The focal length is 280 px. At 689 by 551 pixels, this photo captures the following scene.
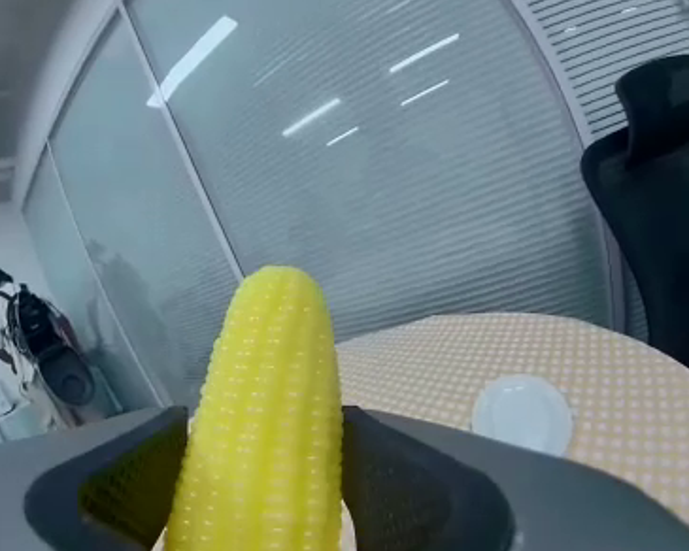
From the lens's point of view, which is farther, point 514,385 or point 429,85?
point 429,85

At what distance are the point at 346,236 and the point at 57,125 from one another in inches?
71.78

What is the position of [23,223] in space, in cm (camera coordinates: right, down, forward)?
(-276.5, -47.5, 148.2)

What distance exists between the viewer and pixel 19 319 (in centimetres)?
99.3

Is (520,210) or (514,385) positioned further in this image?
(520,210)

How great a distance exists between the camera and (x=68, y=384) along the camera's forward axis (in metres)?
1.21

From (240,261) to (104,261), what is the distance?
3.177 feet

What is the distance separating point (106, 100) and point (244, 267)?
3.437ft

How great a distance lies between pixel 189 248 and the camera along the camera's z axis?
99.5 centimetres

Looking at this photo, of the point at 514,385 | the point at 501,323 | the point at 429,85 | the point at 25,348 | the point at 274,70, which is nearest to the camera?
the point at 514,385

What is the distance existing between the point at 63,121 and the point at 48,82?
358mm

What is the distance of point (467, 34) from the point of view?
22.78 inches

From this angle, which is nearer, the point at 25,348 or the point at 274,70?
the point at 274,70

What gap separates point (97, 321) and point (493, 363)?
6.948ft

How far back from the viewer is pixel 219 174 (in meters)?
0.86

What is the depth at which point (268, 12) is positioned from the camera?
648mm

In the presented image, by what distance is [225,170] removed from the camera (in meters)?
0.86

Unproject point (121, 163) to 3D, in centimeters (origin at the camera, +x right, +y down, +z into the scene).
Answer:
(-95.7, -51.6, 95.9)

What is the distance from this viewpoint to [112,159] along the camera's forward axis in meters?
0.97

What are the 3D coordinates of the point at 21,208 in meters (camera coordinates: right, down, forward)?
(-2.702, -0.600, 1.416)

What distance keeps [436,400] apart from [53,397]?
2125 mm

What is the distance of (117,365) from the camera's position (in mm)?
1510

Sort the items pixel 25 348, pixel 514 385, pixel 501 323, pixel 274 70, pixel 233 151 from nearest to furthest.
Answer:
pixel 514 385, pixel 501 323, pixel 274 70, pixel 233 151, pixel 25 348
